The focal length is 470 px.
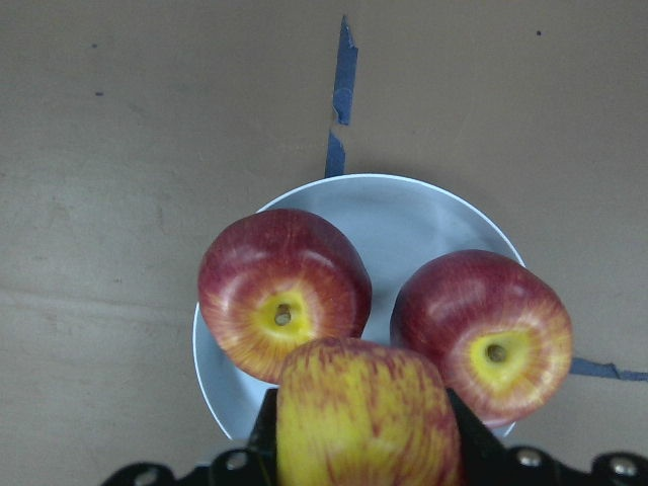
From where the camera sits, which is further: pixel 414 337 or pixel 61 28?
pixel 61 28

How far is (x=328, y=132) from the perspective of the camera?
24.6 centimetres

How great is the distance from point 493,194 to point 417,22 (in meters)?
0.096

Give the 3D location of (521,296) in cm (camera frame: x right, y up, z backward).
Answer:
(8.1, -2.1, -19.3)

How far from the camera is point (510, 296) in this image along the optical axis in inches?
7.61

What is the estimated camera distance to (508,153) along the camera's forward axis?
9.68 inches

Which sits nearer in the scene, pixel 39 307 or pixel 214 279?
pixel 214 279

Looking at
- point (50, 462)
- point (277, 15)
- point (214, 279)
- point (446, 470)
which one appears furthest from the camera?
point (50, 462)

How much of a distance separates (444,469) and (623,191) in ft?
0.642

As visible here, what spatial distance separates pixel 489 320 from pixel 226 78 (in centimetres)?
17.4

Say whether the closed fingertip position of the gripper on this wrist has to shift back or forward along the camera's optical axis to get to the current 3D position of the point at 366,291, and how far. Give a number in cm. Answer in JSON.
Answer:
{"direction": "forward", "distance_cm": 4.1}

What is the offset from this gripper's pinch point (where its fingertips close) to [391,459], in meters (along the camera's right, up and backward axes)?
(0.005, 0.001, 0.036)

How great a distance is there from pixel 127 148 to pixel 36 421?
176mm

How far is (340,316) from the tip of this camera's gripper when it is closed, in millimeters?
44

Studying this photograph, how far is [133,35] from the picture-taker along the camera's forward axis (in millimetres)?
240

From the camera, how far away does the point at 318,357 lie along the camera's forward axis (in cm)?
14.5

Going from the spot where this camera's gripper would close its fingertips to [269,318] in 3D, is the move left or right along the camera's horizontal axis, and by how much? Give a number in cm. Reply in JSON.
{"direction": "left", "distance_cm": 3.5}

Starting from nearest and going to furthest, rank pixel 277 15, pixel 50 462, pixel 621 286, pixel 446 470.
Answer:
1. pixel 446 470
2. pixel 277 15
3. pixel 621 286
4. pixel 50 462

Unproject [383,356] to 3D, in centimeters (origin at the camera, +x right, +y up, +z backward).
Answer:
(1.8, -3.4, -14.4)

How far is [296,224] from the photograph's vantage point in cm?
20.1

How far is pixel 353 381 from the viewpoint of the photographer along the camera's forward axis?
0.444 ft

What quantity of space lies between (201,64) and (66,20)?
7.3 cm

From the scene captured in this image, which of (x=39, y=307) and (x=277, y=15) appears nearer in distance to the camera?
(x=277, y=15)

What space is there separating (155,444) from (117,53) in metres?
0.224

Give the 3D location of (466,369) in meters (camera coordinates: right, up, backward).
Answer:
(0.059, -0.052, -0.196)

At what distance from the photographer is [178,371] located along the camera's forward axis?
27.4 centimetres

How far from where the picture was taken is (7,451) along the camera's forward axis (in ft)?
0.944
